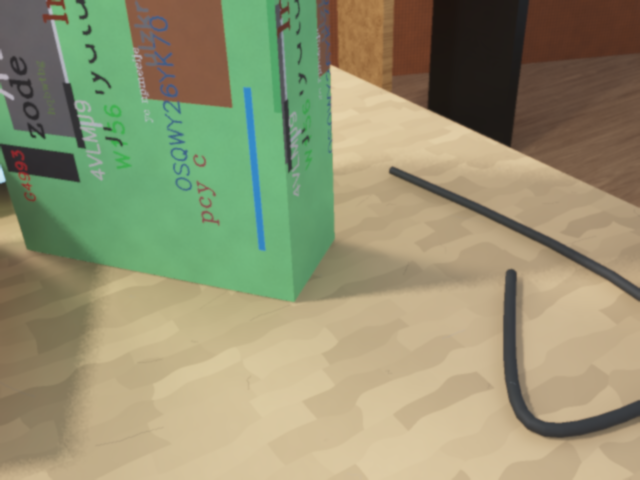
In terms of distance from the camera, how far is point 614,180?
223.4cm

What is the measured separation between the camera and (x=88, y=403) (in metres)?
0.275

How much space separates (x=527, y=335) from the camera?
30.1 centimetres

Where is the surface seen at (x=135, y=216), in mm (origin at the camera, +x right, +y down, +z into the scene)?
(-91, -12, 333)

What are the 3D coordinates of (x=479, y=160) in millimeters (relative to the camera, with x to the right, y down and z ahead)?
(107, -53, 454)

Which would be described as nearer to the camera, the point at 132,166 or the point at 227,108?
the point at 227,108

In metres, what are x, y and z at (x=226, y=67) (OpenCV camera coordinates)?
(-0.038, -0.070, 0.273)

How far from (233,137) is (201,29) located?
0.151 feet

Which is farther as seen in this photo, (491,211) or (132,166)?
(491,211)

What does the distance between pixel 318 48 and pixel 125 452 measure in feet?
0.614

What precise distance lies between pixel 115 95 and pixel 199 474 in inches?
6.51

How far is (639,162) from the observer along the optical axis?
234.1 centimetres

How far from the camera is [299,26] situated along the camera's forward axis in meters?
0.279

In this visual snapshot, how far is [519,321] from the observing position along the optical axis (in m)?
0.310

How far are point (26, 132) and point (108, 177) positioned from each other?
0.153 ft

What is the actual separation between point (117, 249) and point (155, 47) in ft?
0.379

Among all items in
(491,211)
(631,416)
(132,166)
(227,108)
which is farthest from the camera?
(491,211)

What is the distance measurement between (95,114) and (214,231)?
7.6cm

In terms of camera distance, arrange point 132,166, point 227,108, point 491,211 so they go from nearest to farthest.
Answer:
point 227,108
point 132,166
point 491,211

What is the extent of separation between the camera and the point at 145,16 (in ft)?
0.900

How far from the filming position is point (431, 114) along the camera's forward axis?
525 mm

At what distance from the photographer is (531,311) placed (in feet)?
1.035

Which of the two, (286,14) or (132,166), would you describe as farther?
(132,166)
